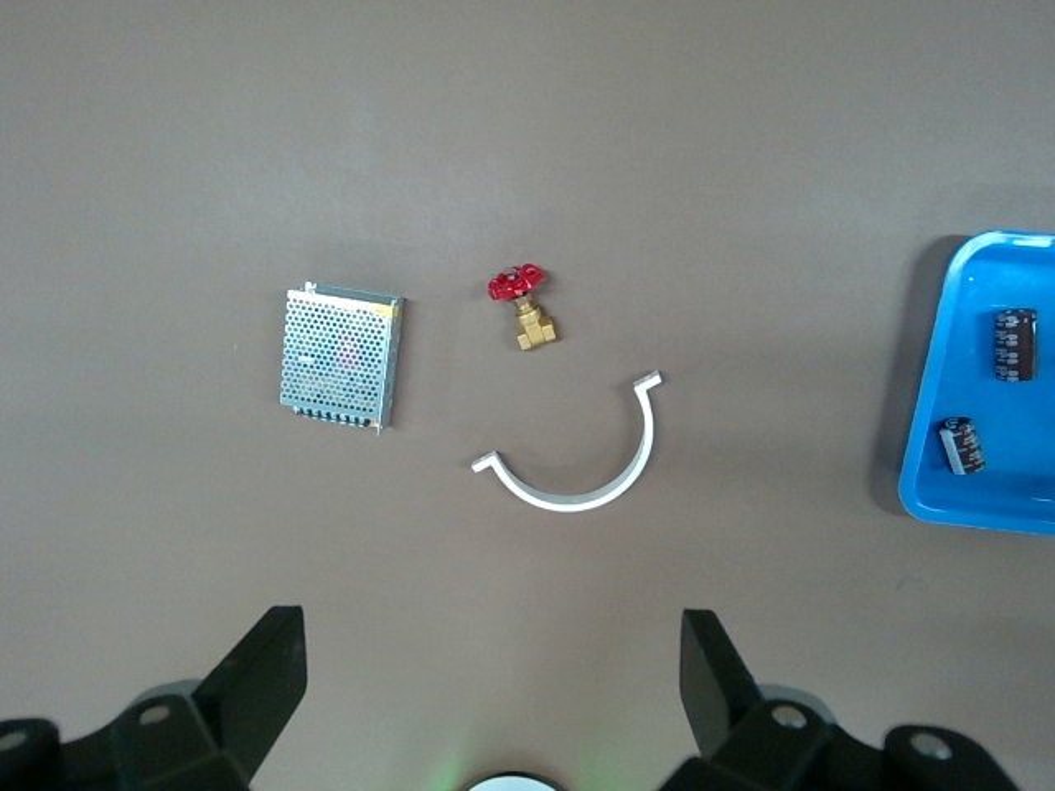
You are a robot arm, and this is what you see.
The span of the perforated metal box from edge to edge is 10.6 centimetres.
A straight line from the capacitor at column 958, row 432 to the tray at column 1001, row 271 would be 14.9 centimetres long.
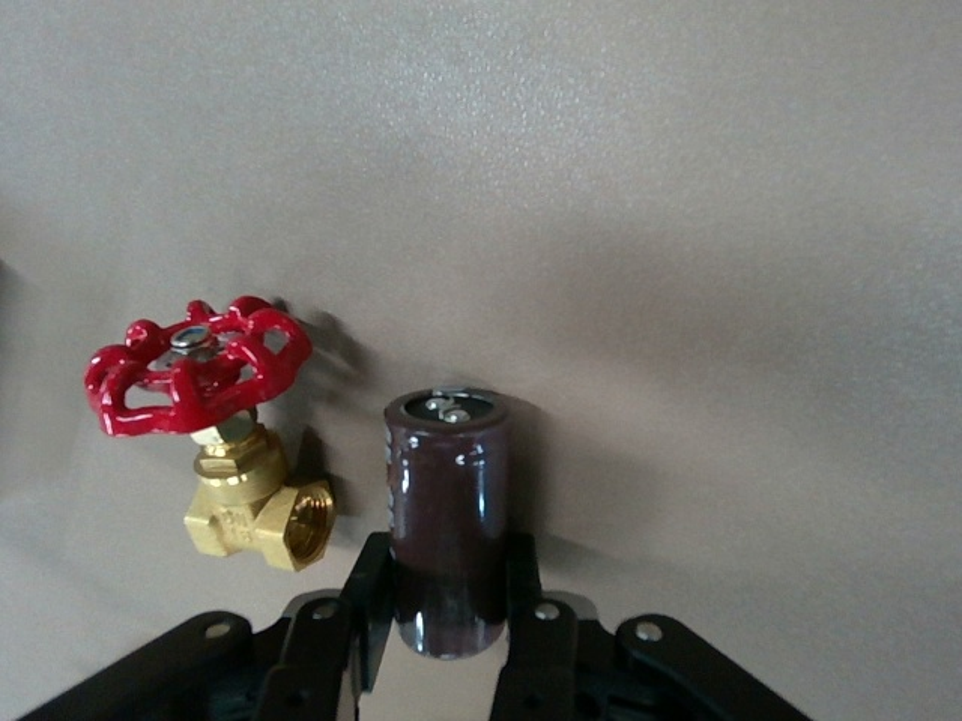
The span of the dark brown electrolytic capacitor from edge to edge is 2.7 centimetres.
A straight line from the red handwheel at column 196, row 359 to the dark brown electrolytic capacitor at column 445, row 434 would be 6.0 centimetres long.
